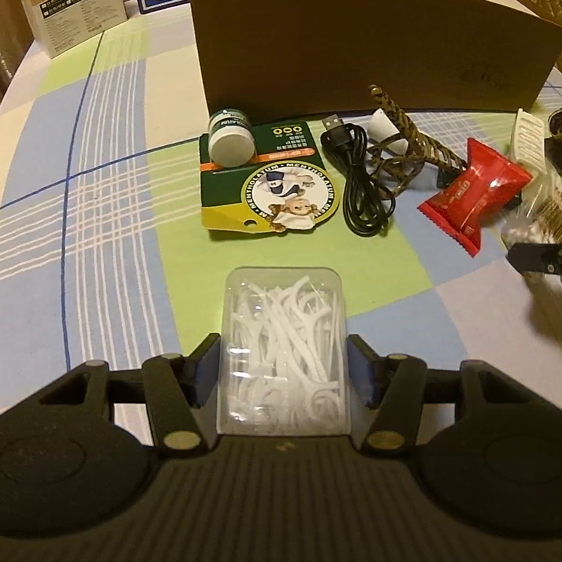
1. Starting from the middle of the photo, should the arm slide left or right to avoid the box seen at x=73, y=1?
right
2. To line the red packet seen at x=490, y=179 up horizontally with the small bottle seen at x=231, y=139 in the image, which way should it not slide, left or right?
right
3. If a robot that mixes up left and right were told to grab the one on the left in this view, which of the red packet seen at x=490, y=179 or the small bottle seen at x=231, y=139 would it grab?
the red packet
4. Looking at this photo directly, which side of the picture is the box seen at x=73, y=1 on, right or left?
left
